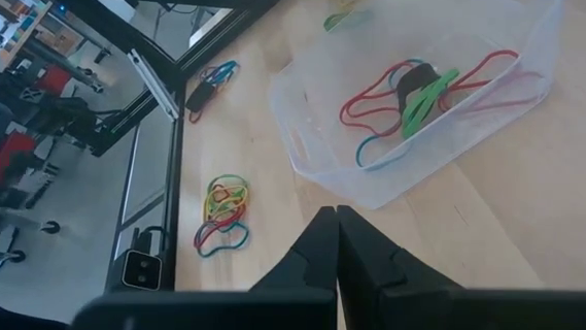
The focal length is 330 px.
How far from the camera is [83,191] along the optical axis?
9.626 ft

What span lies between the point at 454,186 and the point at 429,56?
14.4 centimetres

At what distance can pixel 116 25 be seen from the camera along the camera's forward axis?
597 millimetres

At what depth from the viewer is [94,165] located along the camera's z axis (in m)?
3.097

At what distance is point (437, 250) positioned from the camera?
229 mm

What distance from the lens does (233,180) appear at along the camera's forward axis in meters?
0.418

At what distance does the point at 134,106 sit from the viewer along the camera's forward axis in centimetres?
73.0

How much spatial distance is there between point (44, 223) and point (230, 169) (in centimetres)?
339.8

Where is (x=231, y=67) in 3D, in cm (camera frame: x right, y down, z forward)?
(-10.5, -16.6, 57.9)

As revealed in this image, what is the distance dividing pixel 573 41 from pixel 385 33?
0.596ft

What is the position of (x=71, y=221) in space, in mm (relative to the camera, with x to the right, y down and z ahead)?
(-1785, 454, 2740)

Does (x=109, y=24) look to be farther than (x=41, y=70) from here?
No

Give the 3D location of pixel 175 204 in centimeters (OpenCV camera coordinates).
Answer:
(-16.4, 5.6, 47.6)

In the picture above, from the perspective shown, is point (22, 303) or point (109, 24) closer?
point (109, 24)

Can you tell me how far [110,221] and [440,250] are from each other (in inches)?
99.87

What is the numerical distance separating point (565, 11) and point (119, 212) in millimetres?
2532

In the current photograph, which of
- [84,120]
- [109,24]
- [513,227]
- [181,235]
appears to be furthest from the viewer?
[84,120]

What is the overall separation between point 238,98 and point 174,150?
0.137 meters

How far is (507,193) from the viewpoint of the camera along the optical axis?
0.720 ft

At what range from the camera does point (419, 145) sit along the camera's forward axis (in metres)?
0.277

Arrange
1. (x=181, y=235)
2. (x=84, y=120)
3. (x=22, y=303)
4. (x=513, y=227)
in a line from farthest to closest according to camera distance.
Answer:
(x=22, y=303) → (x=84, y=120) → (x=181, y=235) → (x=513, y=227)

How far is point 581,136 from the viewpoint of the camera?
0.208 m
